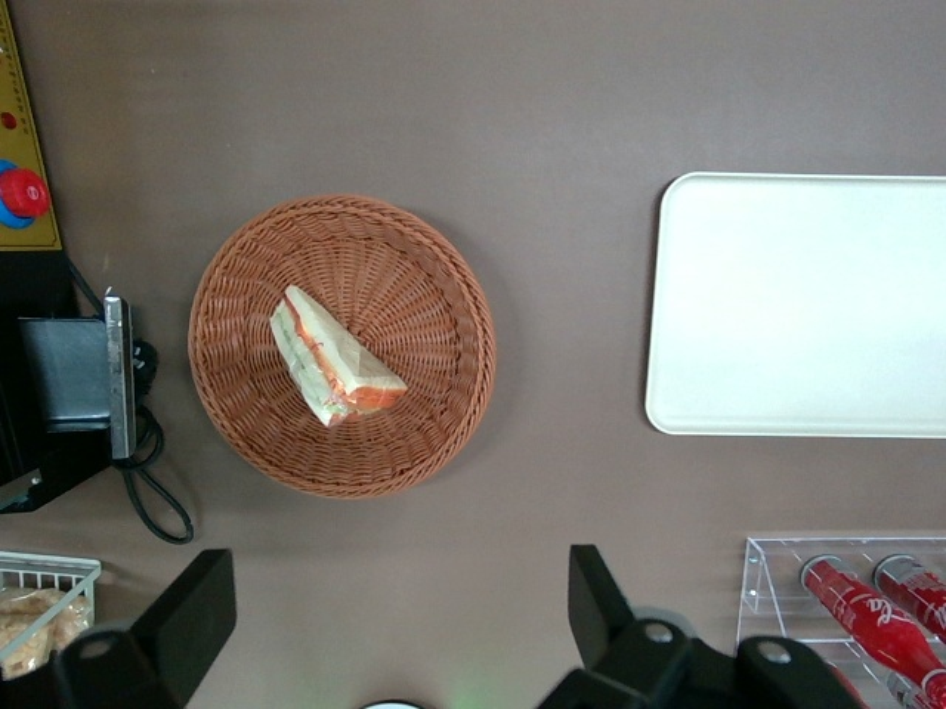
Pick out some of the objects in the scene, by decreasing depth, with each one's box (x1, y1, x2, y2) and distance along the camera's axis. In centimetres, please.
clear plastic bin: [738, 538, 946, 709]; 65.3 cm
white plastic basket: [0, 551, 102, 662]; 64.1 cm
red coca-cola bottle: [874, 554, 946, 643]; 62.3 cm
white tray: [646, 173, 946, 437]; 58.1 cm
brown wicker basket: [189, 195, 495, 498]; 56.4 cm
red coca-cola bottle: [801, 555, 946, 709]; 52.8 cm
packaged bread: [270, 285, 406, 427]; 48.1 cm

